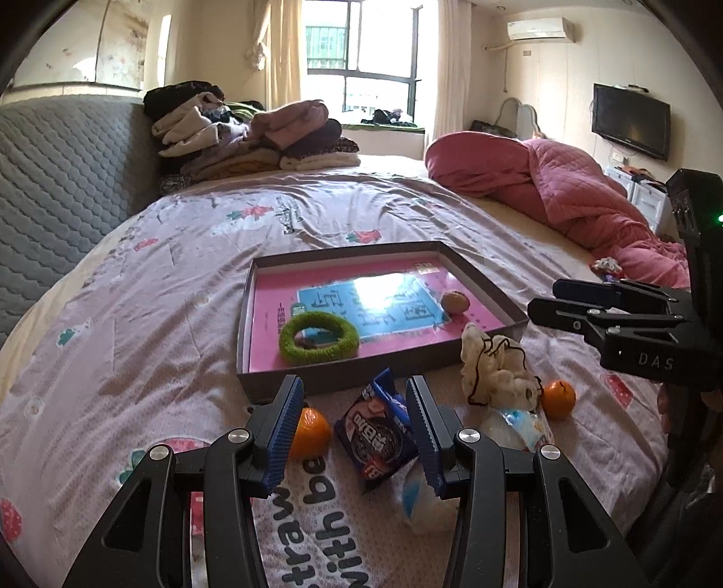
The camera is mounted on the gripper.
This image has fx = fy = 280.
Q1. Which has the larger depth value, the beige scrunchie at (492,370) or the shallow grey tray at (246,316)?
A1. The shallow grey tray

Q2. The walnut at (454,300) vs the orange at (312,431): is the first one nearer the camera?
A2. No

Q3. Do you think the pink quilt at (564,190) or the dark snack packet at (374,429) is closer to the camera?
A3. The dark snack packet

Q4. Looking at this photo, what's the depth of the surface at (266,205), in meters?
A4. Approximately 0.645 meters

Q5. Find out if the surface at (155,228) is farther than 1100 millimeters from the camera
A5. No

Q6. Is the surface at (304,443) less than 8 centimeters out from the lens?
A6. No

